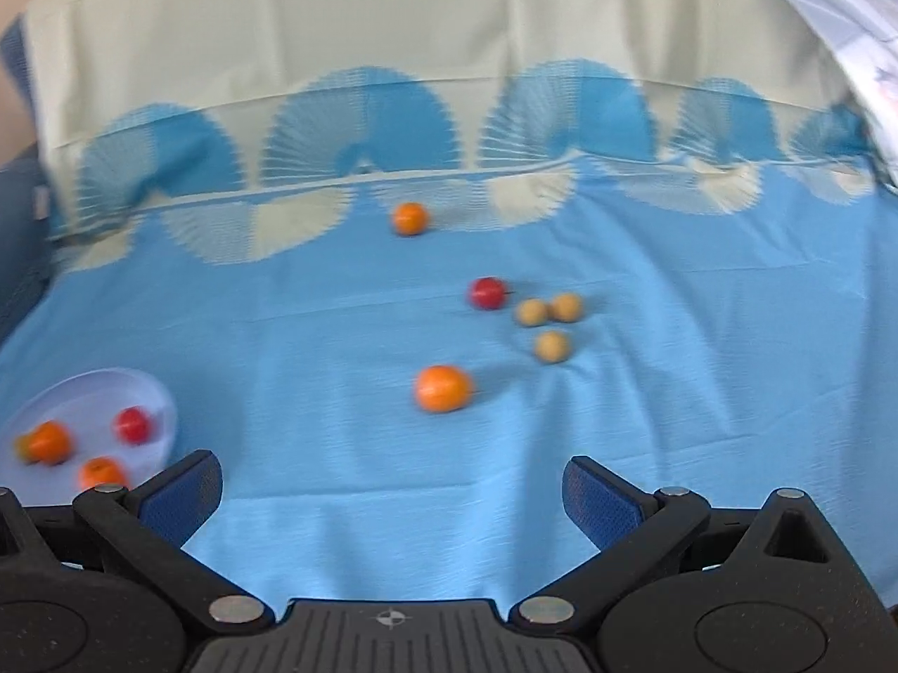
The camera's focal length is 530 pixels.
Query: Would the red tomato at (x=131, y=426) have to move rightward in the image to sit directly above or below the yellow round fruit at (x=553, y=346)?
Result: yes
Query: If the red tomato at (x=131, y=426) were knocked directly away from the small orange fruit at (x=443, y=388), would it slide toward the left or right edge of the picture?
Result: left
